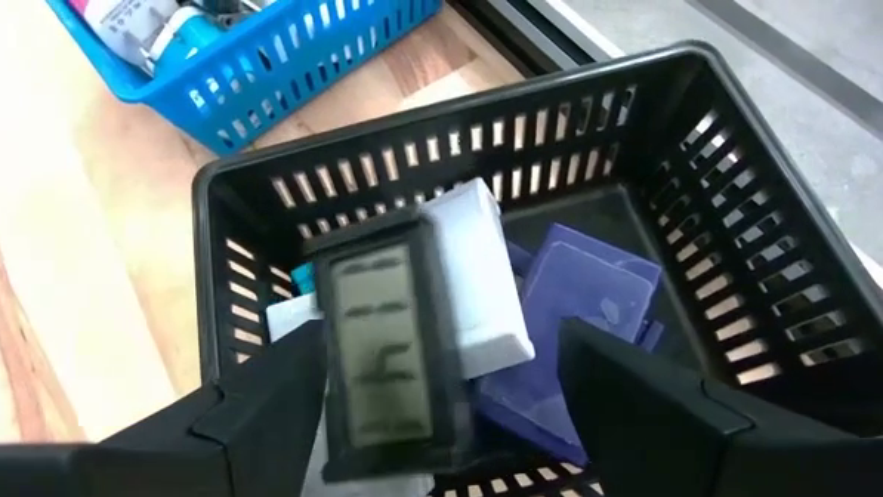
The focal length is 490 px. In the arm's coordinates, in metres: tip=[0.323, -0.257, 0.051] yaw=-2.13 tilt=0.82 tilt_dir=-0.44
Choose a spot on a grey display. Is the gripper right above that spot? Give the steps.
Grey display: pixel (377, 327)
Where the gripper would land: (455, 353)
Gap right in the image ≈ -0.019 m
Gap up in the image ≈ 0.007 m
Image right, in the arm's axes = (cos(yaw), sin(yaw)) = (cos(-2.13), sin(-2.13)) = (-0.531, -0.848)
Image up, in the arm's axes = (-sin(yaw), cos(yaw)) = (0.848, -0.531)
Move = gap right × image right + gap up × image up = -0.019 × (-0.531, -0.848) + 0.007 × (0.848, -0.531) = (0.016, 0.012) m
Goal = tip + move = (0.323, -0.257) + (0.016, 0.012) = (0.339, -0.245) m
Length of the move = √(0.016² + 0.012²) = 0.02000 m
Lined up (within 0.02 m)? 0.02000 ≥ 0.02, so no
